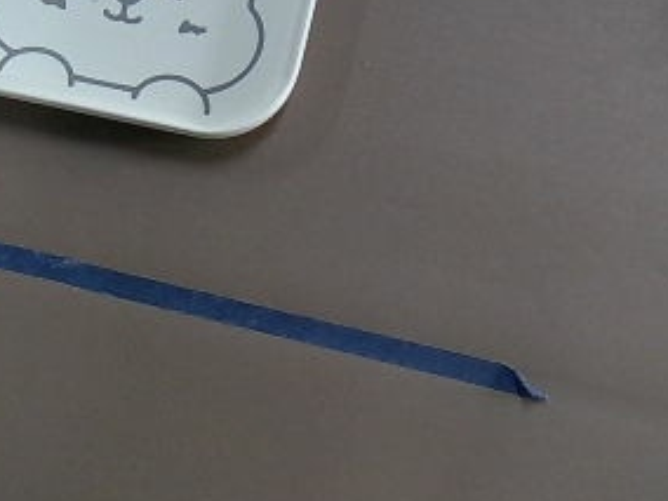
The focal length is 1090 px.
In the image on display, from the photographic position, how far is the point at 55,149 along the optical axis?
429 mm

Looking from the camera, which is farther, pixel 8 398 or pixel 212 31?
pixel 212 31

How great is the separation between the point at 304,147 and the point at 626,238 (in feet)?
0.421

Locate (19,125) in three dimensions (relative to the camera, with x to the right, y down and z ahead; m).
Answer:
(-0.123, -0.048, 0.432)

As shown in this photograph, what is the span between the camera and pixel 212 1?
0.440 m

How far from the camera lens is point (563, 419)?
39.9cm

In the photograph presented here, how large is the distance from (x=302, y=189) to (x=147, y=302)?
73mm

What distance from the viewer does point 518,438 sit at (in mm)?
398

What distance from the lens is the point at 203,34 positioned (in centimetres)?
43.6

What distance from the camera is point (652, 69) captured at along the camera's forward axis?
0.429 metres

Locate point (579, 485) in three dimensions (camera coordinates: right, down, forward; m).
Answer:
(0.090, 0.086, 0.394)

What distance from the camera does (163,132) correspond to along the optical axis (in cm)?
42.9

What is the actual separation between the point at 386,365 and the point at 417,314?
0.023 m

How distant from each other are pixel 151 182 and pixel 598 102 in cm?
17.6

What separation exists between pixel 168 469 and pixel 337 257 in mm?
102

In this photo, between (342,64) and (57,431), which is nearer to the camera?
(57,431)

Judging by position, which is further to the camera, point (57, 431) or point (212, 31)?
point (212, 31)

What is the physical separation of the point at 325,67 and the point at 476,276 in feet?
0.333

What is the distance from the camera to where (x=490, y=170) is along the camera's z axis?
42.2 cm

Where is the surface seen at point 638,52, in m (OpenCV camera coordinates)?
(0.119, -0.077, 0.430)

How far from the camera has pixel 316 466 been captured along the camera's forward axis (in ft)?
1.306
